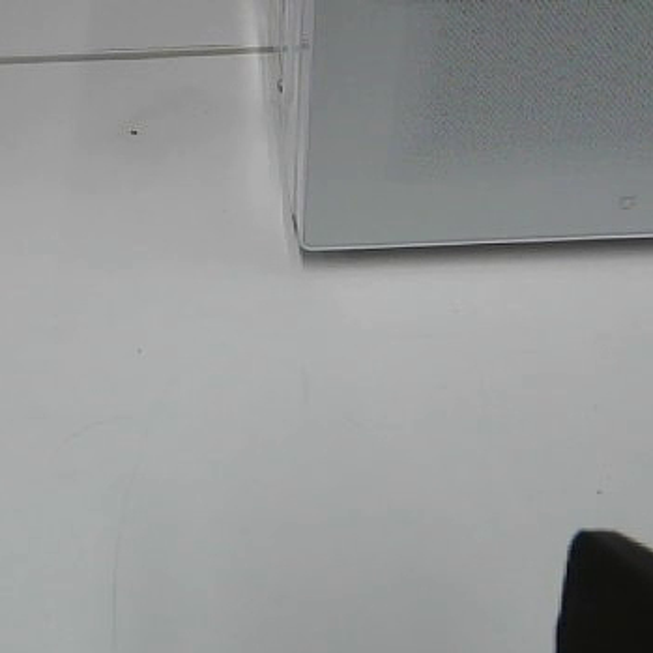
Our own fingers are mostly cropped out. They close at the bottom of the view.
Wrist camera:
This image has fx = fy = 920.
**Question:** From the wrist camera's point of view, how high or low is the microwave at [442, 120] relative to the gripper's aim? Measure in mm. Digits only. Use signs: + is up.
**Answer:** 42

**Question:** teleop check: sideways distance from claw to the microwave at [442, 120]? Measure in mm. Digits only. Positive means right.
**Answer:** 126

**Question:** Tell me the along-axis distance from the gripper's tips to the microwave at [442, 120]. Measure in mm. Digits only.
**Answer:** 387

